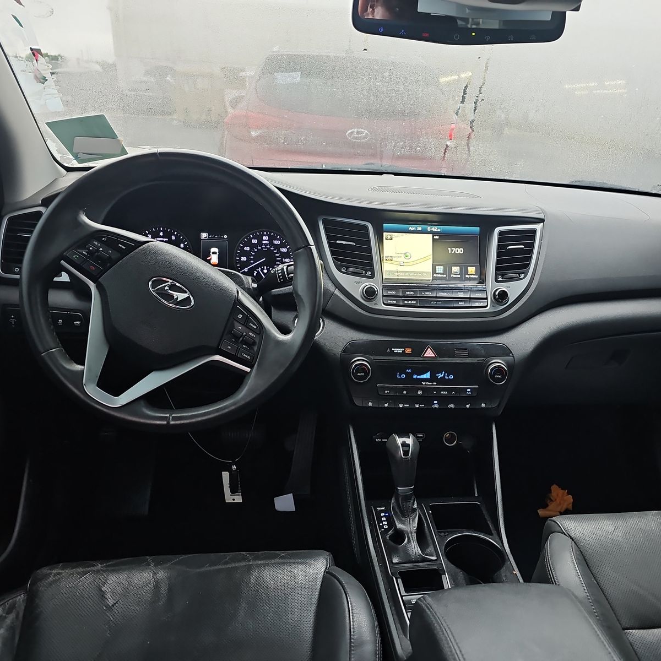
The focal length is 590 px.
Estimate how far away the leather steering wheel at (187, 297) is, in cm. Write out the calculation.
Edge pixels: (18, 290), (322, 290)
True span ≈ 41.1 cm
Span in the image = 322 - 18 = 304 px
Depth = focal length · true span / span in the image = 590 · 41.1 / 304 = 79.8 cm
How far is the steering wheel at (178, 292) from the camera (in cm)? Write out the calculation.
Edge pixels: (20, 291), (324, 291)
True span ≈ 41.1 cm
Span in the image = 324 - 20 = 304 px
Depth = focal length · true span / span in the image = 590 · 41.1 / 304 = 79.8 cm
